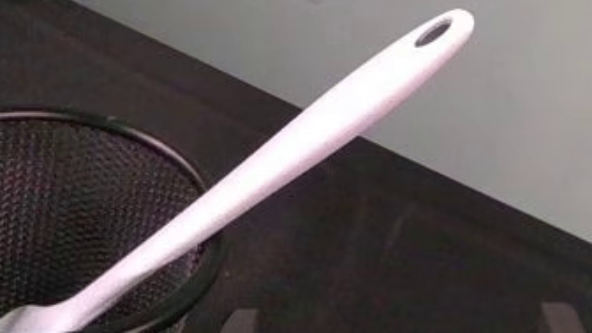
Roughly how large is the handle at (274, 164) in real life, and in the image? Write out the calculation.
Physical size ≈ 13.2 cm
Edges: (74, 315), (471, 17)
Size in the image = √((471 - 74)² + (315 - 17)²) = 496 px
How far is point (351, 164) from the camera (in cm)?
40.9
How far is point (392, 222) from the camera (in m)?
0.38
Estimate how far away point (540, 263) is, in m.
0.38
